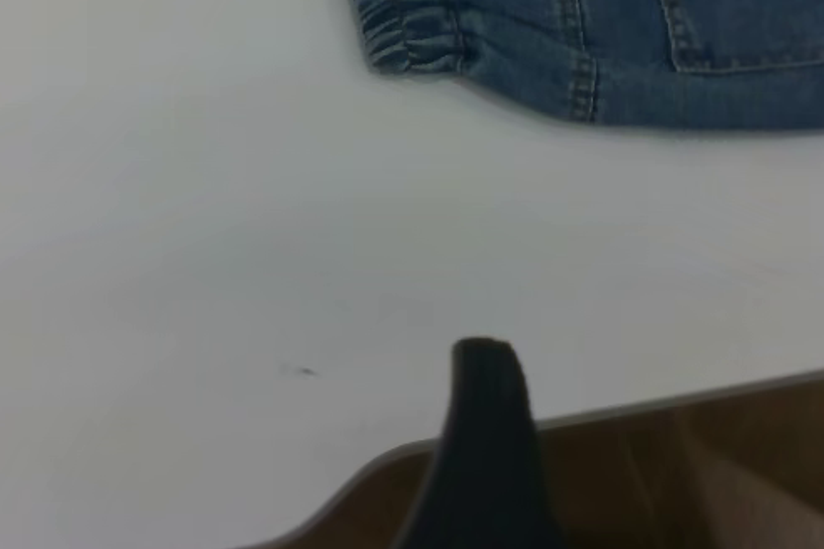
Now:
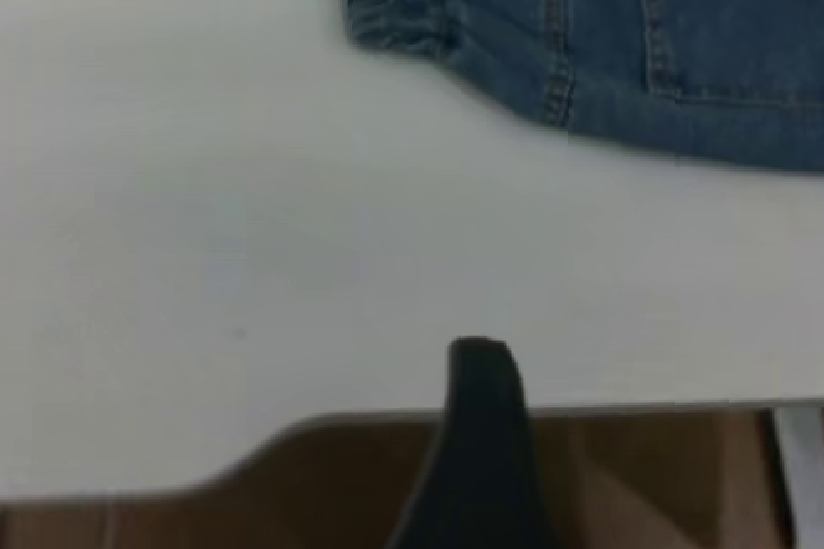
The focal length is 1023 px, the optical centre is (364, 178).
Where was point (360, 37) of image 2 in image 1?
[379, 64]
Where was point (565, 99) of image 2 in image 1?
[591, 93]
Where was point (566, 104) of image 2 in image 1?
[593, 98]
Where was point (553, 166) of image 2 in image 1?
[589, 161]
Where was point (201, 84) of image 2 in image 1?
[233, 134]
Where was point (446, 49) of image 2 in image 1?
[466, 62]
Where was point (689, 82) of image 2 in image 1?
[715, 56]
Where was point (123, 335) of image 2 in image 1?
[190, 391]
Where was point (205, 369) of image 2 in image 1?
[273, 412]
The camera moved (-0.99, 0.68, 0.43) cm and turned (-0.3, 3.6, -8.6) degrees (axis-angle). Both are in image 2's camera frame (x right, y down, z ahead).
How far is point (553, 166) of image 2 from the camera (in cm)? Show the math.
Same point in image 1: (589, 161)
Lens distortion: small
Without the rotation = (589, 161) rotated by (0.3, -3.6, 8.6) degrees = (523, 185)
Parallax in x = 523 - 553 = -30 px
Pixels from centre = 523 - 364 = 159 px
Depth = (focal length * move right - pixels from centre * move ahead) / parallax = (1023 * (-0.99) - 159 * 0.43) / (-30) = (-1012.77 - 68.37) / (-30) = -1081.14 / (-30) = 36.0 cm
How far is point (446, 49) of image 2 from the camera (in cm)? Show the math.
Same point in image 1: (466, 62)
Lens distortion: small
Without the rotation = (466, 62) rotated by (0.3, -3.6, 8.6) degrees = (418, 69)
Parallax in x = 418 - 446 = -28 px
Pixels from centre = 418 - 364 = 54 px
Depth = (focal length * move right - pixels from centre * move ahead) / parallax = (1023 * (-0.99) - 54 * 0.43) / (-28) = (-1012.77 - 23.22) / (-28) = -1035.99 / (-28) = 37.0 cm
